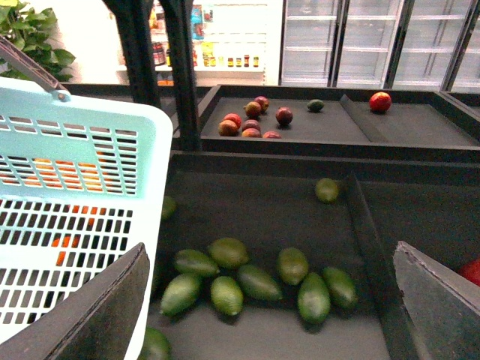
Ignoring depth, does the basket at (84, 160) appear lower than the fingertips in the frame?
No
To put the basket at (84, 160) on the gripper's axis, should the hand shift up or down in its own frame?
Down
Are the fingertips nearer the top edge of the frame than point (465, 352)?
Yes
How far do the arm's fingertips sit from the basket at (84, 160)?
Approx. 38.4cm
